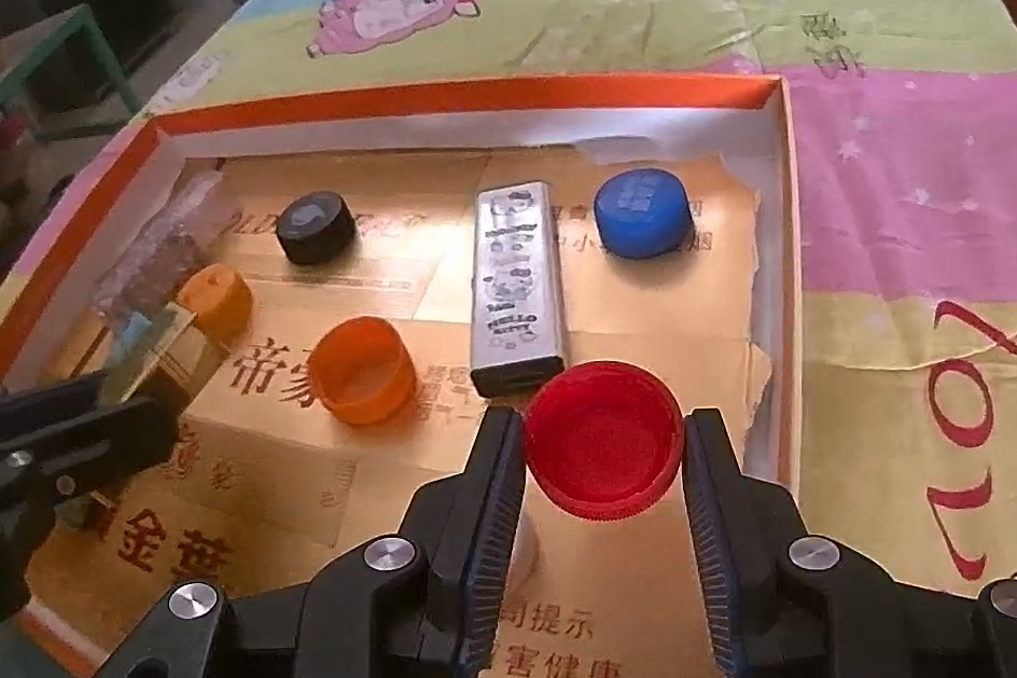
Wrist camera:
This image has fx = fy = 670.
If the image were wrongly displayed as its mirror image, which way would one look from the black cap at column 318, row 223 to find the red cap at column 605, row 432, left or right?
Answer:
Left
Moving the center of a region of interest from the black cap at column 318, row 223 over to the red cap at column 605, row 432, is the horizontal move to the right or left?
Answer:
Right
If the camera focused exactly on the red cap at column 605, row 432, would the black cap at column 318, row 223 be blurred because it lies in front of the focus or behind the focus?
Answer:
Behind the focus
